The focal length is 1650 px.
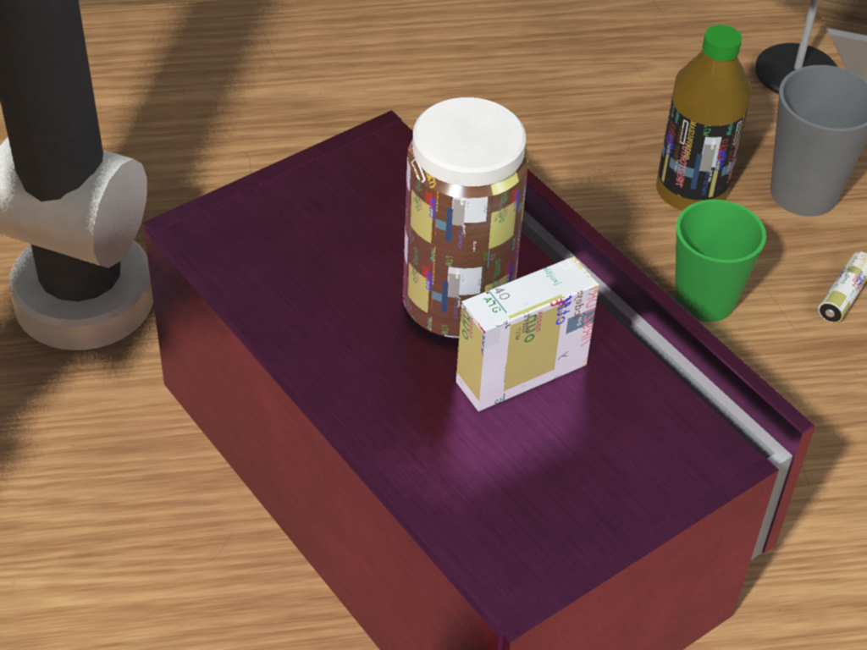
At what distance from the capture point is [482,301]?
39.82 inches

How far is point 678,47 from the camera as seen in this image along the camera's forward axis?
5.183 feet

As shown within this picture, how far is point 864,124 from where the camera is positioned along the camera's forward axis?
134.6 centimetres

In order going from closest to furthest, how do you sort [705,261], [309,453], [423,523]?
1. [423,523]
2. [309,453]
3. [705,261]

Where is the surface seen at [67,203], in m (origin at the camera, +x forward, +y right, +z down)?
(1.201, -0.266, -0.088)

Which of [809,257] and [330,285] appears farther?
[809,257]

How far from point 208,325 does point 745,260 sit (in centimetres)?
42.5

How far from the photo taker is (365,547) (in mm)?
1061

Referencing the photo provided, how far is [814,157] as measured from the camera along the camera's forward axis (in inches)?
53.91

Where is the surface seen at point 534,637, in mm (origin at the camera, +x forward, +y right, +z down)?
(958, 59, 181)

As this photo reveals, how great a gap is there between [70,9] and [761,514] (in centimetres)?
56.2

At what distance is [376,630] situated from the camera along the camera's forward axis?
1115mm

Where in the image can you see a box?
(526,333)

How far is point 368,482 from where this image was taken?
3.322ft

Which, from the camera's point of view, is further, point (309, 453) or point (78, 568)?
point (78, 568)

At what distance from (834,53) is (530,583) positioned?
808mm

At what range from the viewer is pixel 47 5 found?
1079 mm

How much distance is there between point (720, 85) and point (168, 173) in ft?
1.563

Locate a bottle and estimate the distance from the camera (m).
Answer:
(704, 123), 1.353 m
